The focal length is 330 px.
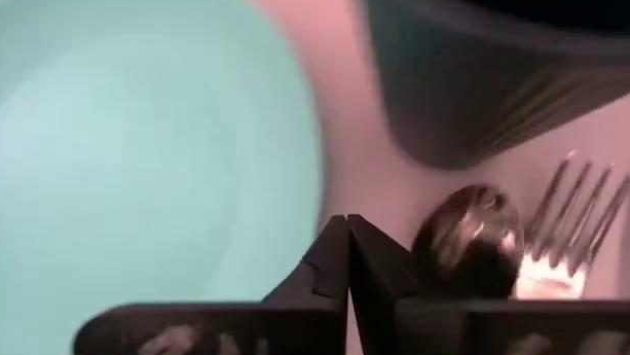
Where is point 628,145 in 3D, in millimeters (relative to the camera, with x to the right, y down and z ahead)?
(130, -13, 135)

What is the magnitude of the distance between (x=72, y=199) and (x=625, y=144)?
10.25 inches

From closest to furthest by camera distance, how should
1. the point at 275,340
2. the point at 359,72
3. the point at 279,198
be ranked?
the point at 275,340, the point at 279,198, the point at 359,72

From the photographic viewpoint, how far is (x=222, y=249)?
148 mm

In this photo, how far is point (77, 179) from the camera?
17.7 cm

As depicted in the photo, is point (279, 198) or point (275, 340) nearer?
point (275, 340)

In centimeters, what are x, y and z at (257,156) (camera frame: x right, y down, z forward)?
(-2.6, -0.9, 15.4)

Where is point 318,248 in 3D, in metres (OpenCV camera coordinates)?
(0.001, 0.017, 0.081)

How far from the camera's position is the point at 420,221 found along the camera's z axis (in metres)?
0.14

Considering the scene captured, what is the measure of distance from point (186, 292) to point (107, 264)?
0.05m

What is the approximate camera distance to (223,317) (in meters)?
0.03

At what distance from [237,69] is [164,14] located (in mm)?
57

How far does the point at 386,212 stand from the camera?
147mm

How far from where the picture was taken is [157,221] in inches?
6.39

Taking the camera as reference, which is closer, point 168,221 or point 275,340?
point 275,340

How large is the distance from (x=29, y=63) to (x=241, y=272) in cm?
19.0

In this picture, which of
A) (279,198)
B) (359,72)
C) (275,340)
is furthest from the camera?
(359,72)

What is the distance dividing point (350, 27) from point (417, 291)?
0.500 ft

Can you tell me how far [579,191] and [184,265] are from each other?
172mm

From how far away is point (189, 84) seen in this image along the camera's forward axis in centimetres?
17.6

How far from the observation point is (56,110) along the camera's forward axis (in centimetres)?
19.2

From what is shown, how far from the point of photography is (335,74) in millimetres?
170

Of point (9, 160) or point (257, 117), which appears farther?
point (9, 160)
